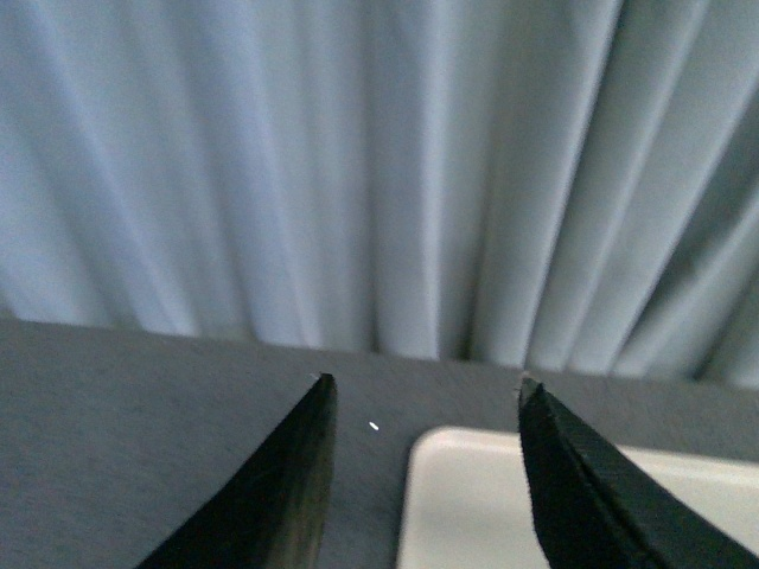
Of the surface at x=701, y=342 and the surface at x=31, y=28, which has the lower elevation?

the surface at x=701, y=342

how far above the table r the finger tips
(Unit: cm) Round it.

23 cm

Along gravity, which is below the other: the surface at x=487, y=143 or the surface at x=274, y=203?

the surface at x=274, y=203

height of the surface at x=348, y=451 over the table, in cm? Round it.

0 cm

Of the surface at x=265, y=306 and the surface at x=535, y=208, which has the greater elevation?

the surface at x=535, y=208

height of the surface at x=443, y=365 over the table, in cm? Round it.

0 cm

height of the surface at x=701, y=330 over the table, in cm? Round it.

6 cm

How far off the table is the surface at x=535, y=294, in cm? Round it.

9 cm

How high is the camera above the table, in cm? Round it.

30 cm

